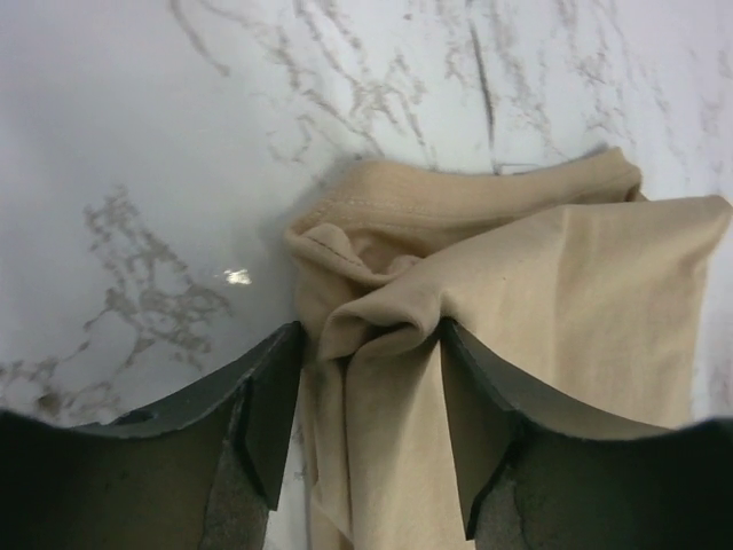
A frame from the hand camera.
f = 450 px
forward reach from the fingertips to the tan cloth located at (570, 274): 5.0 centimeters.
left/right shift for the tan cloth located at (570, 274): 9.2 centimeters right.
